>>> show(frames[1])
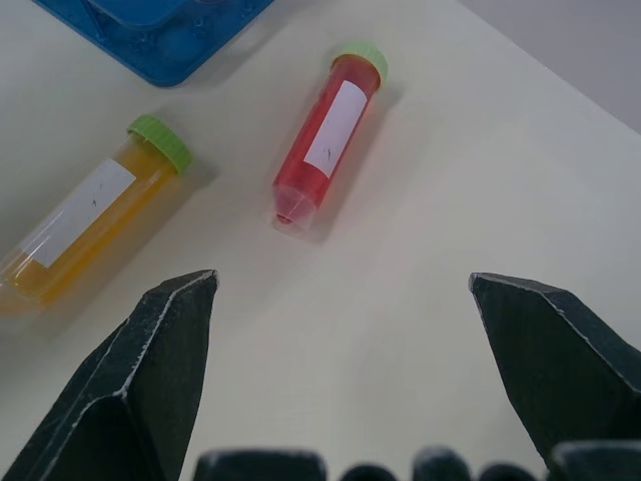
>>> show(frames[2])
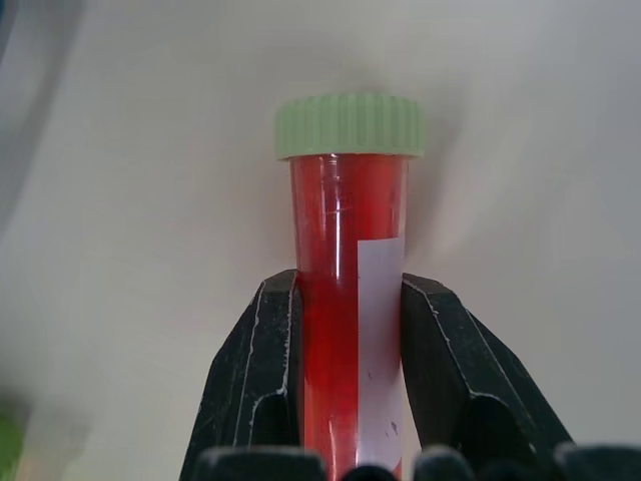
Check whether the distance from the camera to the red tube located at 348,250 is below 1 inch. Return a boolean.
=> False
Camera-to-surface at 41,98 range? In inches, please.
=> Around 4 inches.
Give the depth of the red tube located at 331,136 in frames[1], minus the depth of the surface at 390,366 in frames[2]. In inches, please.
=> 5 inches.
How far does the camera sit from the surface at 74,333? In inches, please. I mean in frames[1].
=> Around 8 inches.
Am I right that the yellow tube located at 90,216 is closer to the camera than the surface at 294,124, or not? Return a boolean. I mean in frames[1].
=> True
